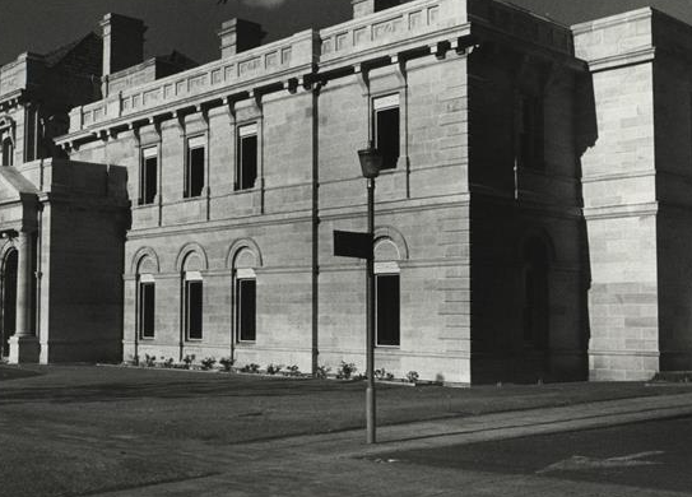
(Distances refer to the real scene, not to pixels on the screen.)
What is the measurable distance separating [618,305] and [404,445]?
15.2m

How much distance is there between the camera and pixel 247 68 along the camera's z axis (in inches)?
1116

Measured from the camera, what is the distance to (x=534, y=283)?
2522 centimetres

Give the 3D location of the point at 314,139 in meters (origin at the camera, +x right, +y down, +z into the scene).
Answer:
(-0.93, -3.19, 26.32)

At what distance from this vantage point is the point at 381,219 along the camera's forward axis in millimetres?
24527

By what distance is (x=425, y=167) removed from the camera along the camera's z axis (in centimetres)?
2363

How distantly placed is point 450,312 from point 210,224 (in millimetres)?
9926

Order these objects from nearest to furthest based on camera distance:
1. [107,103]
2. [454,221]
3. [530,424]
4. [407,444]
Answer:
[407,444]
[530,424]
[454,221]
[107,103]

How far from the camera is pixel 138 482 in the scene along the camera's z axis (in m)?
8.92

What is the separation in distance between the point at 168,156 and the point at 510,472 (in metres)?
23.8

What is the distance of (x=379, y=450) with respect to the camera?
11368 mm

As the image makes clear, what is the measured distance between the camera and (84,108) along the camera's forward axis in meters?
35.2

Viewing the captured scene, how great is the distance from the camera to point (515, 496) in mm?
8272

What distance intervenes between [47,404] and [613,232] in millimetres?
16241

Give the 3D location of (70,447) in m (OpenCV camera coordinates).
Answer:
(-3.46, 2.51, 11.22)

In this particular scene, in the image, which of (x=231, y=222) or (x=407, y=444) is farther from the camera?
(x=231, y=222)

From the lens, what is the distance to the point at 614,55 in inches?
1016

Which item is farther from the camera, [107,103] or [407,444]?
[107,103]

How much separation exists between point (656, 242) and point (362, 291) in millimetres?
8199

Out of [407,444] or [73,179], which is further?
[73,179]

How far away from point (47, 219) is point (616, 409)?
2129 centimetres

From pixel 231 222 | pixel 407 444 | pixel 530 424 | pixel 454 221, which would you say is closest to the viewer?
pixel 407 444

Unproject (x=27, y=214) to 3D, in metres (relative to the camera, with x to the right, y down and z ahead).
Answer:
(-11.09, -1.18, 31.11)
